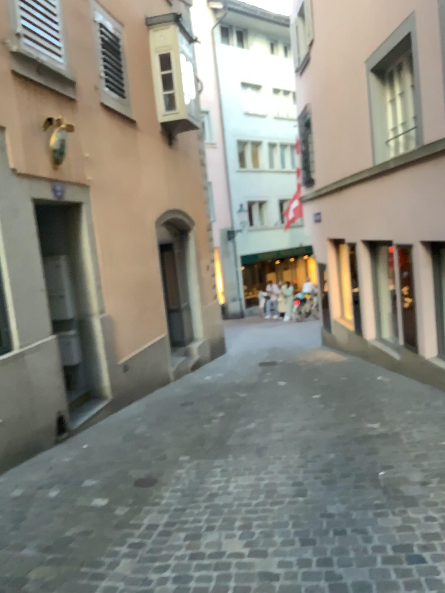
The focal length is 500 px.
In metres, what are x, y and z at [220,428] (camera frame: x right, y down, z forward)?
(-0.01, 1.38, 4.98)

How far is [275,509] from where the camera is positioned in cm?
304

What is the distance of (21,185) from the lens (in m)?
4.66

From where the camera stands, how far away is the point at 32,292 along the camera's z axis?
4750 millimetres

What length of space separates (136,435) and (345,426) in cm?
201

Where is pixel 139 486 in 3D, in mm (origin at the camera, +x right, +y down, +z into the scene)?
(-600, 1431, 3641)

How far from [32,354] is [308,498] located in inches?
112

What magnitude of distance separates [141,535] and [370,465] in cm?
171

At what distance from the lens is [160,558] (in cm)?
263

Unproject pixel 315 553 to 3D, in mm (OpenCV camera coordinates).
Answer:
(469, 1321, 2504)

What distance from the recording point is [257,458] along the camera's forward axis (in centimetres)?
400

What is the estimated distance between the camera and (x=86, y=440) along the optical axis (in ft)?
16.0

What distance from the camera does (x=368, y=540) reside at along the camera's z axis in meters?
2.58

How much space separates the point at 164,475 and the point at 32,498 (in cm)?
95

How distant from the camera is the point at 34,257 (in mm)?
4816

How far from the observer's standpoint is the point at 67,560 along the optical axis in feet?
8.81
